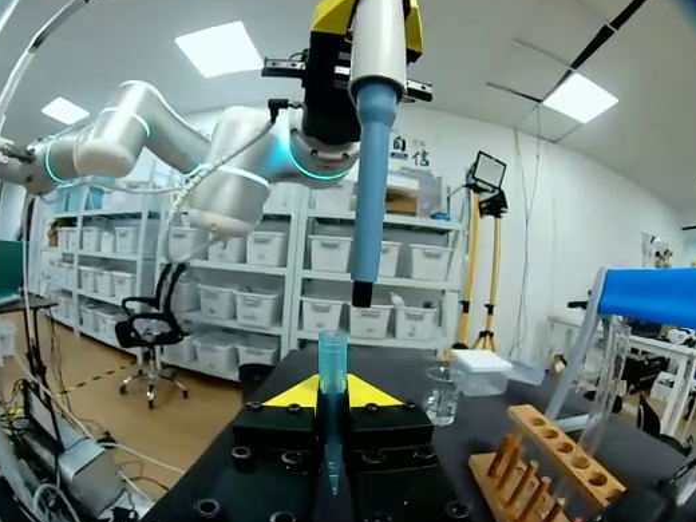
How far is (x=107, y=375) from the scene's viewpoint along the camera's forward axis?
1.462 metres

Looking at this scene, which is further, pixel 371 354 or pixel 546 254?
pixel 546 254

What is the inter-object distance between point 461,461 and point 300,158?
435mm

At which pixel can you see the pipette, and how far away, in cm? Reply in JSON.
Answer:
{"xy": [374, 138], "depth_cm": 10.1}

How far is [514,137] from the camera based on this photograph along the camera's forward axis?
2.393 m

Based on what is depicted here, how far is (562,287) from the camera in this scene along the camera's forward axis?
229.9cm

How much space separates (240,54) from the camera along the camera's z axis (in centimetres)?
168.2

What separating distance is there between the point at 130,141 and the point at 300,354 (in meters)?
0.630

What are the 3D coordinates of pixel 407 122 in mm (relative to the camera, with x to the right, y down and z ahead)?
(577, -1325, 2434)

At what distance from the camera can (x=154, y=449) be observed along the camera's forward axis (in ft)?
3.043

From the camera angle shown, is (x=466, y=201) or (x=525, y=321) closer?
(x=466, y=201)

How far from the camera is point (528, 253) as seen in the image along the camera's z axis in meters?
2.322

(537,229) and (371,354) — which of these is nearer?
(371,354)

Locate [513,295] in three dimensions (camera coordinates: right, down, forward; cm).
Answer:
(153.4, 29.6, 228.3)

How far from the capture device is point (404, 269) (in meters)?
2.079

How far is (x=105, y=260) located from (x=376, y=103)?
11.314ft

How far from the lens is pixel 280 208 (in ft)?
6.382

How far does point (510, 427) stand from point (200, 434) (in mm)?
1540
